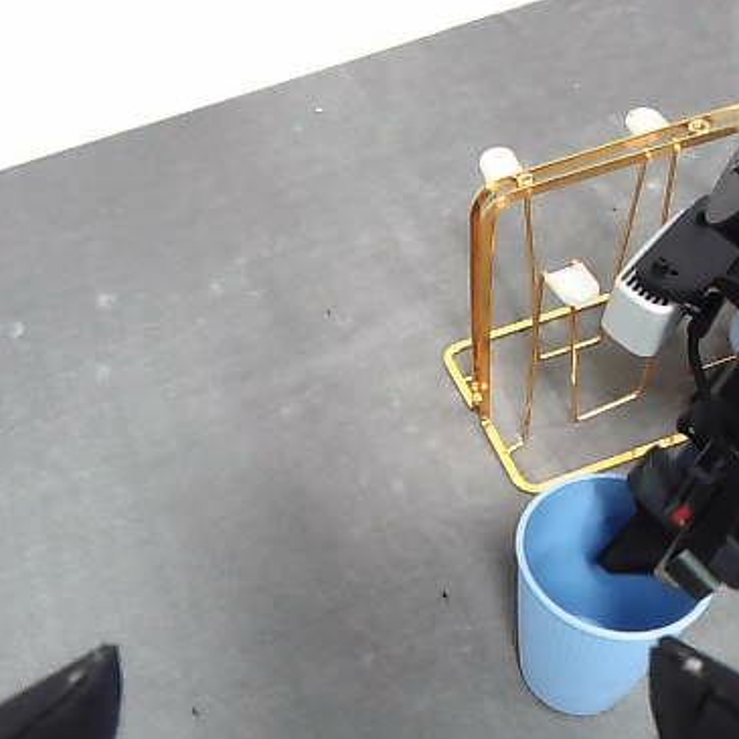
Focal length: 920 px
[request] To get my fingers lined up with the rack located at [573, 302], which way and how far do I move sideways? [cm] Just the number. Count left as positive.
[reply] -9.0
[request] Tell me the along-axis distance from the gripper's tips to the rack located at [573, 302]. [cm] Just the number.
[reply] 32.8
